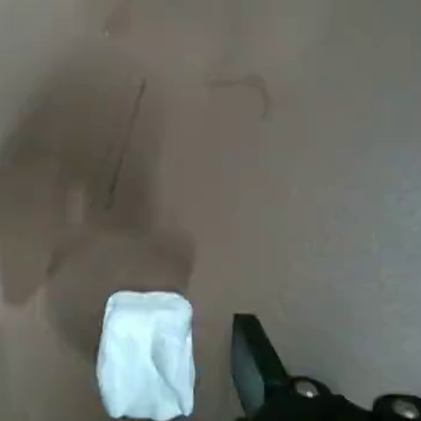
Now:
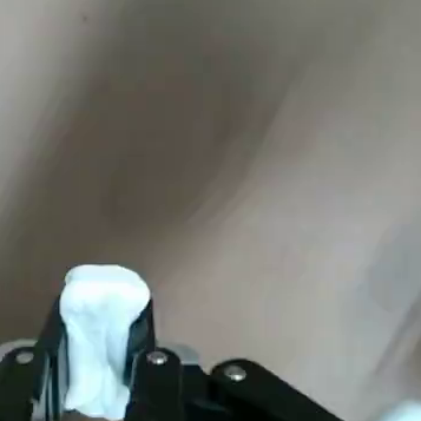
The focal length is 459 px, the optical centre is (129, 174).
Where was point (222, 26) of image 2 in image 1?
out of view
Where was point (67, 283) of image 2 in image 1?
moved
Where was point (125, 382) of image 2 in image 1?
moved
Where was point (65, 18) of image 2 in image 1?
out of view
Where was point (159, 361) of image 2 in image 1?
on the gripper
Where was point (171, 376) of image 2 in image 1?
on the gripper
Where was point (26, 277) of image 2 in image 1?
out of view
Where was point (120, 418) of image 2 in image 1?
moved
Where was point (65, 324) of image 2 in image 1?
on the gripper
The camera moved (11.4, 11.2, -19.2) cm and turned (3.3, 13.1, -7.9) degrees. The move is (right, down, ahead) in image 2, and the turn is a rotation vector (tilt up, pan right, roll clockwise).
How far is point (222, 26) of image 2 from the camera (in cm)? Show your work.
Same point in image 1: out of view, so can't triangulate
Depth by eye: about 36.5 cm
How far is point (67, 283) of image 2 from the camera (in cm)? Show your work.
Same point in image 1: it moved, so can't triangulate
Depth by eye: about 14.5 cm
